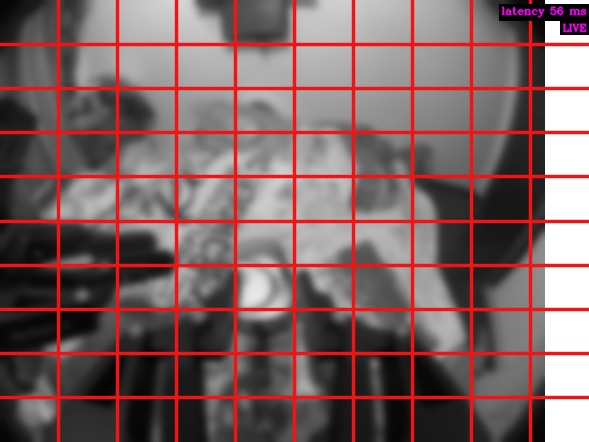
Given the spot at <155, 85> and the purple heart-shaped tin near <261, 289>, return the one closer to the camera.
In the comparison between the spot at <155, 85> and the purple heart-shaped tin near <261, 289>, the closer to the camera is the purple heart-shaped tin near <261, 289>.
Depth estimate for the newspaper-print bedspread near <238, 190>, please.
The depth of the newspaper-print bedspread near <238, 190> is 341mm.
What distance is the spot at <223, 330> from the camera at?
In camera coordinates, the spot at <223, 330> has a depth of 73mm.
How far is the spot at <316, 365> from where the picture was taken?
The distance from the camera to the spot at <316, 365> is 146mm.
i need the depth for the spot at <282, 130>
Along the camera's viewing axis, the spot at <282, 130> is 647mm out.
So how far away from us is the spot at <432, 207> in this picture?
Judging by eye, the spot at <432, 207> is 386mm from the camera.
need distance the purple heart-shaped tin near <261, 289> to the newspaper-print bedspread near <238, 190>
The straight-line distance between the purple heart-shaped tin near <261, 289> and the newspaper-print bedspread near <238, 190> is 191mm.
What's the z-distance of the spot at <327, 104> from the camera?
In camera coordinates, the spot at <327, 104> has a depth of 1160mm.
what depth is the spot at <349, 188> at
From where the picture was taken, the spot at <349, 188> is about 366mm away.
